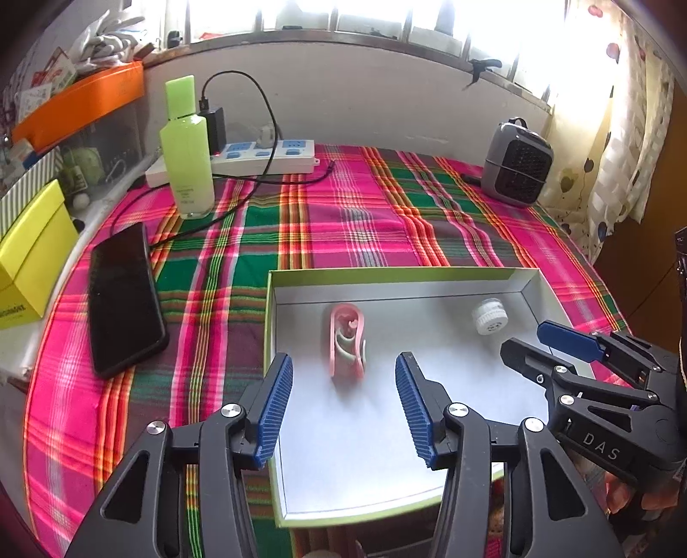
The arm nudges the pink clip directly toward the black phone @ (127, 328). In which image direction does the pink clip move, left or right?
left
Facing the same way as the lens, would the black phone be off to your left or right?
left
